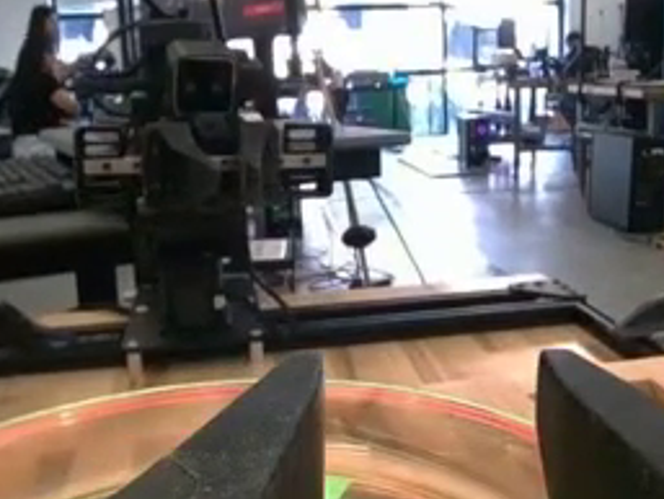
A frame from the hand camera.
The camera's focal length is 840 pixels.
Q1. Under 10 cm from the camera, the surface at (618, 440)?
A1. Yes.

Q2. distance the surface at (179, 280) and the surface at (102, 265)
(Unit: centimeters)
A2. About 35.6 cm.

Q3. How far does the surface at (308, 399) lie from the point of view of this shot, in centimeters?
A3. About 8.9 cm.

